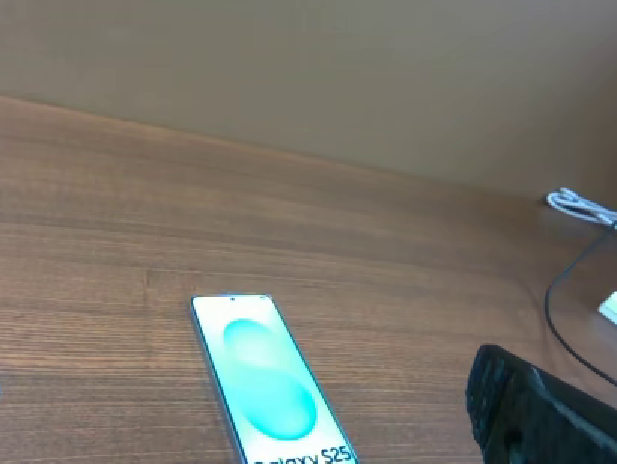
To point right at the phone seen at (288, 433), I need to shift 2.9 cm to the right and 17.8 cm down.
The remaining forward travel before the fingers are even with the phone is 12.4 cm.
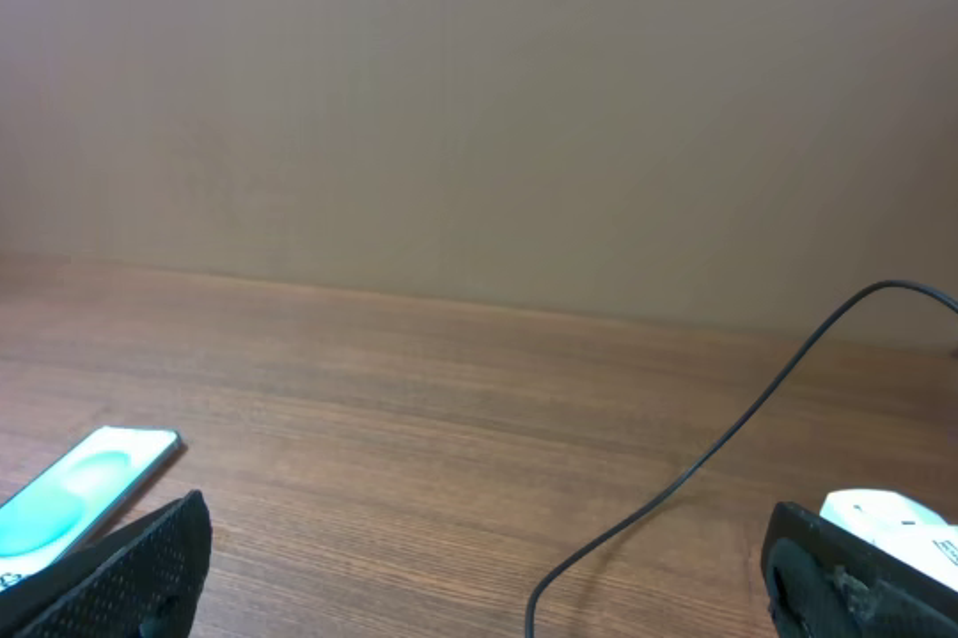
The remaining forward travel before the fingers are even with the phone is 19.6 cm.
